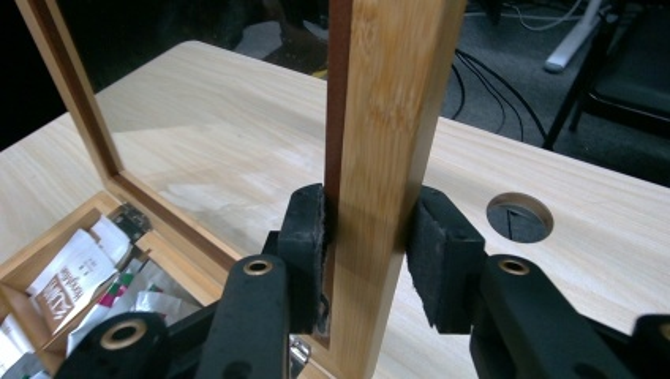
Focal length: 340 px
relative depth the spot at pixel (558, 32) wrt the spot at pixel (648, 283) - 1.297 m.
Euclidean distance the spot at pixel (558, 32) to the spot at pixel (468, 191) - 1.675 m.
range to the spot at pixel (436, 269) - 0.077 m.
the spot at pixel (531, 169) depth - 0.307 m.
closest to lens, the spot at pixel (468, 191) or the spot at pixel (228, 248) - The spot at pixel (228, 248).
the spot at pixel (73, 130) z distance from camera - 0.437 m.
